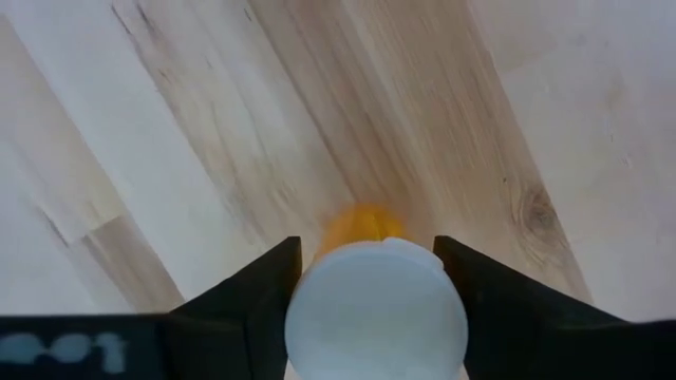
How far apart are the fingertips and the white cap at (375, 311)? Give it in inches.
1 inch.
